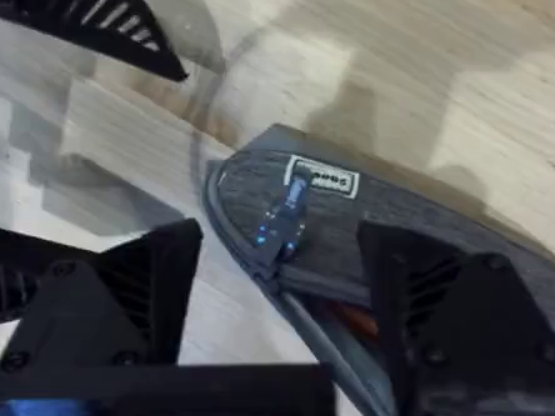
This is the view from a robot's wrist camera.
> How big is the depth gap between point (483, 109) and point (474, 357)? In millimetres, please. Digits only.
141
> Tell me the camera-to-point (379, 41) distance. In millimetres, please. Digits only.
250
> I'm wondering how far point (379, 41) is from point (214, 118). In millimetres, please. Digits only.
105
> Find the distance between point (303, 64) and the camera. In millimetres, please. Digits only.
259
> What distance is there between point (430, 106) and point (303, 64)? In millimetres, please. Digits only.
76
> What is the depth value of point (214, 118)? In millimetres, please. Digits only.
277
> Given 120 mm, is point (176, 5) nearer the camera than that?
nope
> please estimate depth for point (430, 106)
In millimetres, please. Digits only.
256
